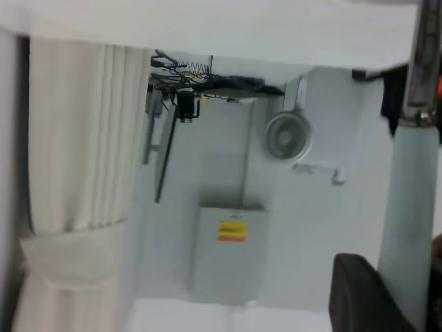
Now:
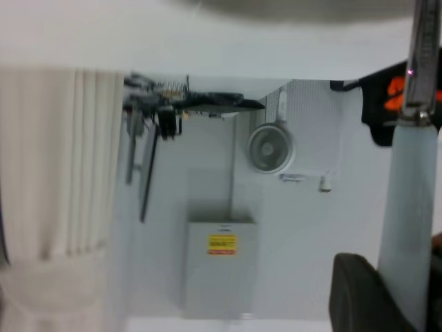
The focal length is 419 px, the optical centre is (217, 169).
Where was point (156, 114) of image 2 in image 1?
[175, 95]
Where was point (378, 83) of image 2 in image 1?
[400, 75]
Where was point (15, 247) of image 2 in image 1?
[40, 217]
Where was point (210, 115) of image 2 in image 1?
[228, 100]
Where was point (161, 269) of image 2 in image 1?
[170, 251]
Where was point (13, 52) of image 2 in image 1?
[48, 22]
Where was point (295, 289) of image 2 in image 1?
[303, 278]
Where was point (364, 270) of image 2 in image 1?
on the gripper
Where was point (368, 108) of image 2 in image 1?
[388, 101]
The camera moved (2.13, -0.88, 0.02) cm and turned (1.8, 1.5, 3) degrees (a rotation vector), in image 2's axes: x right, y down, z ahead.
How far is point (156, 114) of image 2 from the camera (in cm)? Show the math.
In image 1: (175, 95)
Lens distortion: small
Corrected for the turn = (175, 95) rotated by (-1.8, -1.5, -3) degrees = (161, 111)
Parallax in x = 161 - 156 = 5 px, too small to triangulate
Estimated depth ~ 209.2 cm
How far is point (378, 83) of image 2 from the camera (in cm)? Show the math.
In image 1: (400, 75)
Lens distortion: small
Corrected for the turn = (400, 75) rotated by (-1.8, -1.5, -3) degrees = (381, 81)
Parallax in x = 381 - 378 = 3 px, too small to triangulate
Estimated depth ~ 229.0 cm
